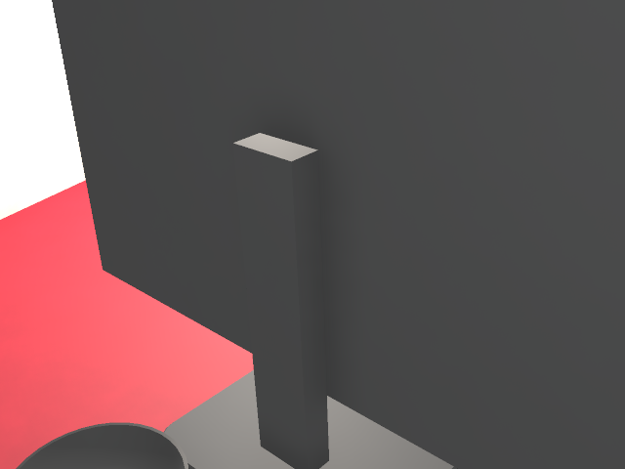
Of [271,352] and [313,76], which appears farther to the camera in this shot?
[271,352]

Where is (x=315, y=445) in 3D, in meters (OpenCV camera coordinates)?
(0.003, 0.166, 0.599)

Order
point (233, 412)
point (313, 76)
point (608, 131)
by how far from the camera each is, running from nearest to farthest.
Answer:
point (608, 131)
point (313, 76)
point (233, 412)

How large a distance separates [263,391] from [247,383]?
0.11 metres

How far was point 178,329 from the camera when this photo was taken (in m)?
0.81

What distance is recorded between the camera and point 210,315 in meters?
0.67

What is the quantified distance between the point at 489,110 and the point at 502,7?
5.3cm

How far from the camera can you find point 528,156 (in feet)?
1.29

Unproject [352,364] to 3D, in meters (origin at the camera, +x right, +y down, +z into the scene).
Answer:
(0.029, 0.096, 0.557)

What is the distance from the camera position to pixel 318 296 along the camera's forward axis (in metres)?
0.55

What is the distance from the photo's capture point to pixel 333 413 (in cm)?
67.1

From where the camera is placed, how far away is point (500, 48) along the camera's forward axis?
382mm

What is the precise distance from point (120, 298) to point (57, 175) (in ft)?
1.17

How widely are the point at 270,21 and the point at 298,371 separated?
9.80 inches

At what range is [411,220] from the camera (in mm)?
465

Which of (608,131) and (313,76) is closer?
(608,131)

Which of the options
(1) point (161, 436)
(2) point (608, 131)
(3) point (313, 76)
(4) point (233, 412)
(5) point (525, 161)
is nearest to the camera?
(2) point (608, 131)

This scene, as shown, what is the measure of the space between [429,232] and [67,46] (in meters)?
0.39

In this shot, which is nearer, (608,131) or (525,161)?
(608,131)

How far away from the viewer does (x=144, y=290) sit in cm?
73.8

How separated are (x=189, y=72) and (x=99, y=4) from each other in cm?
11.5

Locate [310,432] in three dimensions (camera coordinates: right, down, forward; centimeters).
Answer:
(-0.2, 15.3, 58.7)

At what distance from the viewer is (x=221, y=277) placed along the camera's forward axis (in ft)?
2.08
